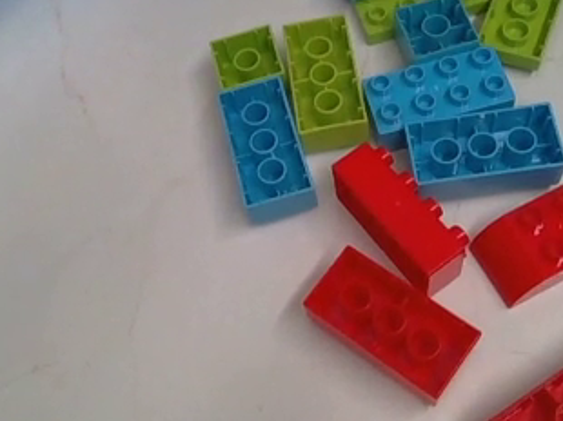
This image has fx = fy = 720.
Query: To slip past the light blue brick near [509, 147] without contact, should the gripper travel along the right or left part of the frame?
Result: left
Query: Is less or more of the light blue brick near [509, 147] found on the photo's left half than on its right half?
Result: less
